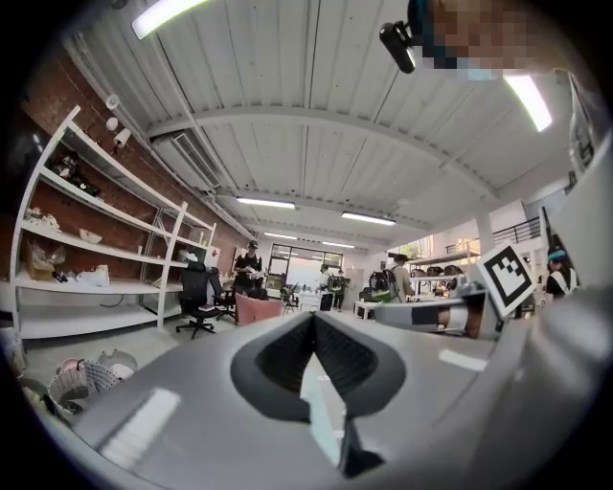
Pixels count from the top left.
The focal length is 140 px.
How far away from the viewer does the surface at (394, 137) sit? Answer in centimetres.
120.7 centimetres
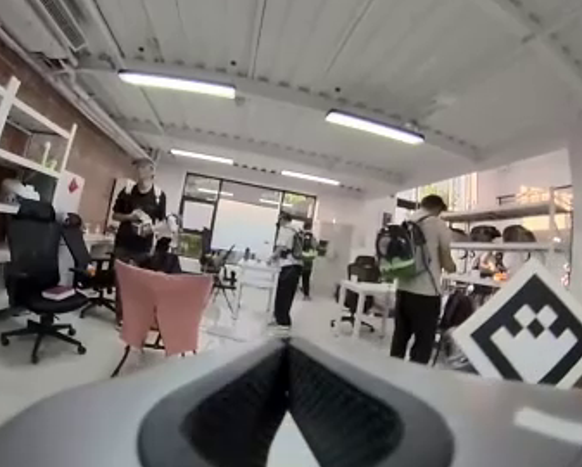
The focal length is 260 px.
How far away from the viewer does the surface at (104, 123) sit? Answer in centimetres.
323.7 centimetres
